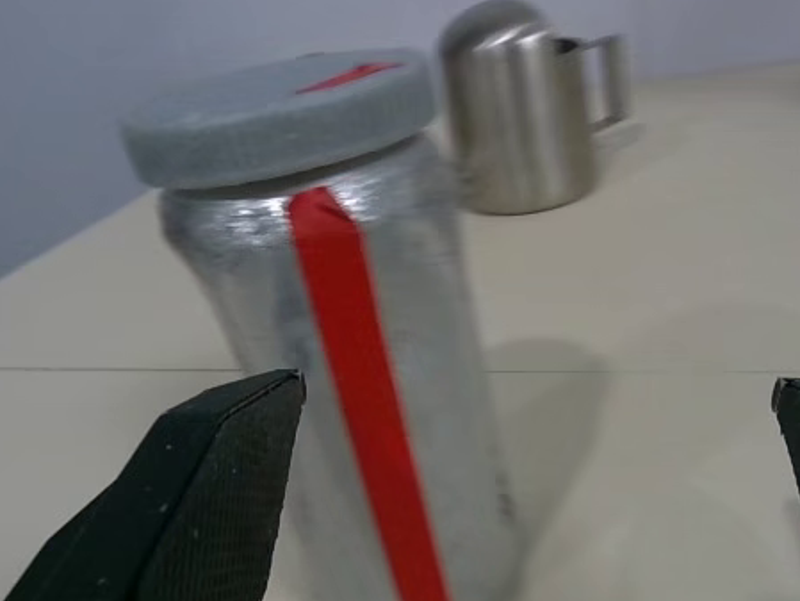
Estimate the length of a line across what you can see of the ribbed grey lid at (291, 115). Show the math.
Actual span ≈ 5.5 cm
Opposite edges: (128, 156), (429, 81)
Span in pixels = √((429 - 128)² + (156 - 81)²) = 310 px
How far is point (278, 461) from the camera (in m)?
0.092
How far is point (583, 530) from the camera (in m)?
0.185
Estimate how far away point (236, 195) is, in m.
0.120
